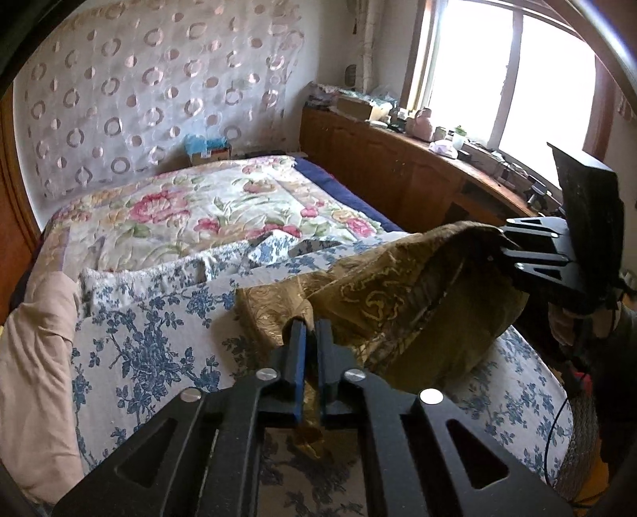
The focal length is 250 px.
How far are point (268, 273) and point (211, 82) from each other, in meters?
1.758 m

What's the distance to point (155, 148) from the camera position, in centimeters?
133.8 cm

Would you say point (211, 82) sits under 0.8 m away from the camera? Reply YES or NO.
NO

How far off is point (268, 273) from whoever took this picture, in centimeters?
27.8 cm

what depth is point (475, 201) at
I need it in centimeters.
102.9 cm

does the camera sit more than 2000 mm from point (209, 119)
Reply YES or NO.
NO

